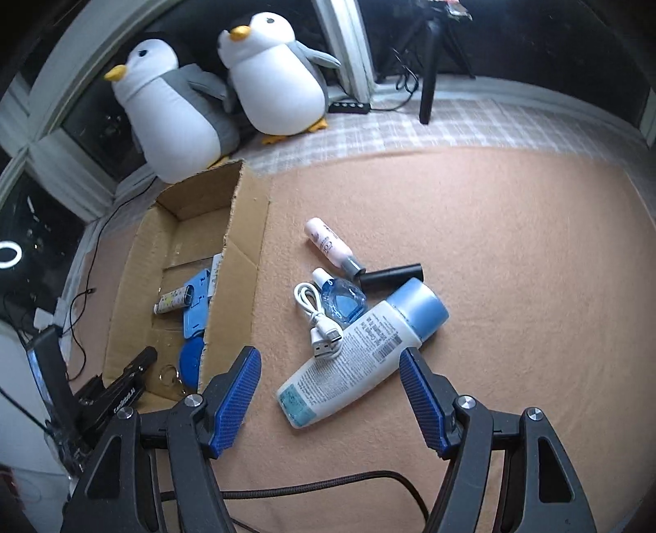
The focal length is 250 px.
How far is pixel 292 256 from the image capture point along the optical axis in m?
0.247

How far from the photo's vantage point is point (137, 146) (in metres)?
0.317

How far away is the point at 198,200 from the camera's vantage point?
11.50 inches

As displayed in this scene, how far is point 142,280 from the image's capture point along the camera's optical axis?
0.258m

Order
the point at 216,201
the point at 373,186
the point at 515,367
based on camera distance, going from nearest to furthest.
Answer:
the point at 515,367
the point at 373,186
the point at 216,201

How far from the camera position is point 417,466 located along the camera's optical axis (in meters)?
0.147

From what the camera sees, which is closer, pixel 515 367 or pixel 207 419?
pixel 207 419

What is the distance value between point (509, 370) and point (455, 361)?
0.163 feet

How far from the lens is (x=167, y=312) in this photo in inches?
10.18

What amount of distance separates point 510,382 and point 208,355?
0.228 m

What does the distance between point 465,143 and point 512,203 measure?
0.109 metres

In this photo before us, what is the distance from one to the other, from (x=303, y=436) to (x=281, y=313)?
111mm

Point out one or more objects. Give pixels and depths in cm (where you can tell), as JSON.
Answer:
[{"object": "power strip", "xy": [349, 107], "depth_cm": 32.6}, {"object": "blue cap", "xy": [419, 309], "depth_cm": 16.7}, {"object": "white USB cable", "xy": [315, 315]}, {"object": "black cylinder", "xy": [391, 274], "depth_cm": 19.9}, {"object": "box", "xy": [238, 262], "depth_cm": 20.7}, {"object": "tripod leg", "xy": [429, 82], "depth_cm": 23.5}]

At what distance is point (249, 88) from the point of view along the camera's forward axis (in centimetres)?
25.1

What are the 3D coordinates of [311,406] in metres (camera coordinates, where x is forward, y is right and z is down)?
(0.167, -0.013, 0.087)

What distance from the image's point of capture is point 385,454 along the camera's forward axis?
0.518 feet

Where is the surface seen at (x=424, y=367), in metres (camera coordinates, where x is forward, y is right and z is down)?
(0.093, 0.038, 0.033)

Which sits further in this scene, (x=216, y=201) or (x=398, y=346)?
(x=216, y=201)
